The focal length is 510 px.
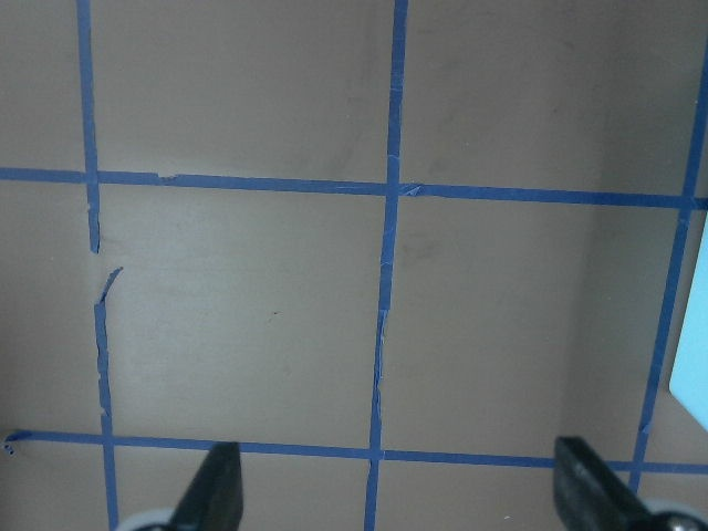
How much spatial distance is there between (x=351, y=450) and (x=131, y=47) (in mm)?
389

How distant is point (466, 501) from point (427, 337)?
0.168 m

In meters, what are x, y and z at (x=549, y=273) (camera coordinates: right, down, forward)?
(0.159, 0.010, 0.430)

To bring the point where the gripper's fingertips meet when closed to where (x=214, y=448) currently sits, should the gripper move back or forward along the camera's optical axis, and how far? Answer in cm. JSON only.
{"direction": "back", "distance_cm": 2.2}

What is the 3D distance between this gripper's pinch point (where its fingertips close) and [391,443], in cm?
32.7

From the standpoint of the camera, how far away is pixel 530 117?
403mm

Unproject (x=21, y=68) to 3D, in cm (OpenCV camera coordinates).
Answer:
(-26.9, -15.4, 40.3)

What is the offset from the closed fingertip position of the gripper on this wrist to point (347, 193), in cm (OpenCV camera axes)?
(-2.1, -11.7, 25.9)

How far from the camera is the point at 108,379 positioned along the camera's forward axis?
1.509 feet

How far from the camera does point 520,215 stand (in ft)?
1.378

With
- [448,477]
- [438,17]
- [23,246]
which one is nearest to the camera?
[438,17]

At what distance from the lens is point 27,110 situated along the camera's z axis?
410 millimetres

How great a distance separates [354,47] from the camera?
39.4 cm

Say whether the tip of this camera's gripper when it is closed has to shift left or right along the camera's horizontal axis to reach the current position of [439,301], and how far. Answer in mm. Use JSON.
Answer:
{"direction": "right", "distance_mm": 57}

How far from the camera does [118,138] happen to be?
413mm

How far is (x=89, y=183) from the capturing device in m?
0.421

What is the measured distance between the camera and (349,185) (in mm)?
418

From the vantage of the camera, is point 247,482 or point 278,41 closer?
point 278,41

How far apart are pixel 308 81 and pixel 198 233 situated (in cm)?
15.4

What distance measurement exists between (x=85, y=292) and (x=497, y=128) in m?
0.373

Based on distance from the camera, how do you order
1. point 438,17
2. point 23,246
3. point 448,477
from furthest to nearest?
point 448,477 > point 23,246 > point 438,17

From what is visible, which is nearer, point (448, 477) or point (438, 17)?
point (438, 17)

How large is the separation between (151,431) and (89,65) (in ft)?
1.049

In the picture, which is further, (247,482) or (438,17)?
(247,482)

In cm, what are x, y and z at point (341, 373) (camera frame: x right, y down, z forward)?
(-1.7, 9.9, 45.4)

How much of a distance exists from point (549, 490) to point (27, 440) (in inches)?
19.30

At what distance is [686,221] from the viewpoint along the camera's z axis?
0.418 meters
